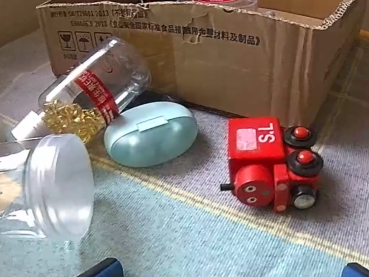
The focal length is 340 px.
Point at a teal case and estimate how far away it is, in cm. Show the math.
Location: (152, 134)
Edges: (104, 144), (197, 124)
Apparent size = sqrt((197 - 104)^2 + (144 - 124)^2) = 95 px
Actual size ≈ 5.9 cm
Depth = focal length * actual size / apparent size = 340 * 5.9 / 95 = 21.1 cm
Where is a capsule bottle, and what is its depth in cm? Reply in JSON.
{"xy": [86, 97], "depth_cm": 18.3}
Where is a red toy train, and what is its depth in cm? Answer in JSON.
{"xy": [272, 161], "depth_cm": 17.1}
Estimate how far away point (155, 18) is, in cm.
20.2
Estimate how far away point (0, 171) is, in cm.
13.4
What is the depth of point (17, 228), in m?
0.137
